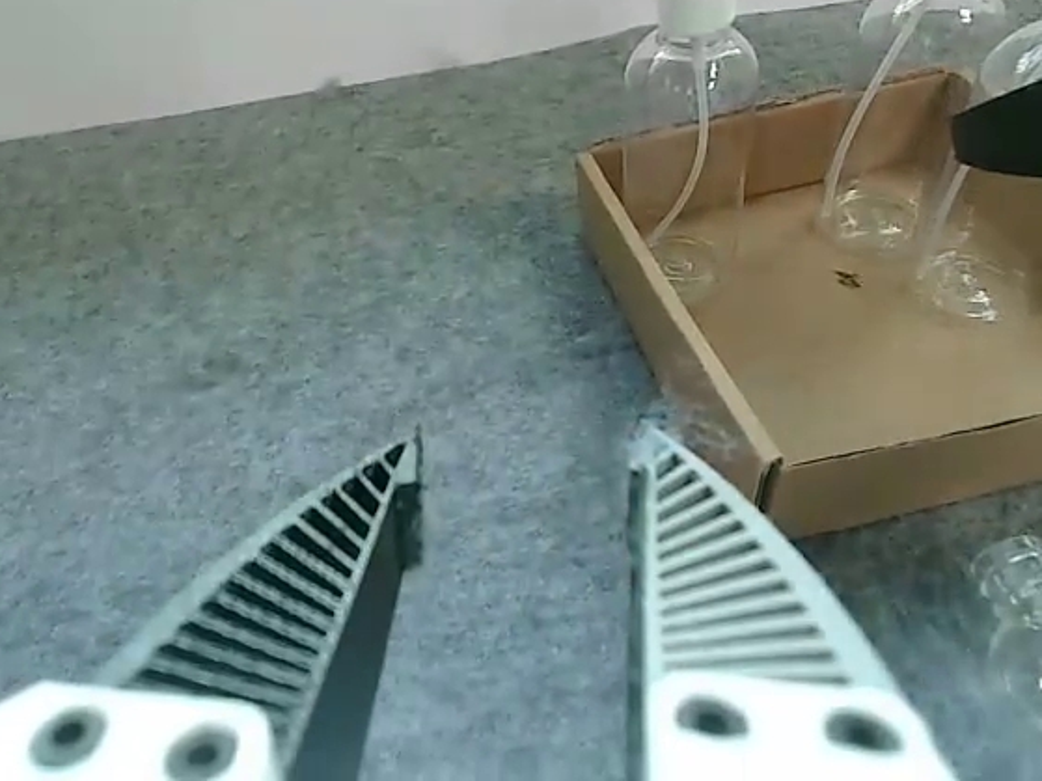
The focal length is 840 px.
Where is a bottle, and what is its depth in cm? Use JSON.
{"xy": [692, 73], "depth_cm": 25.5}
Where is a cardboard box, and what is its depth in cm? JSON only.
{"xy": [862, 407], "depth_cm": 26.7}
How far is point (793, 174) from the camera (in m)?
0.339
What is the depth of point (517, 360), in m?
0.301
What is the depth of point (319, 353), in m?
0.318
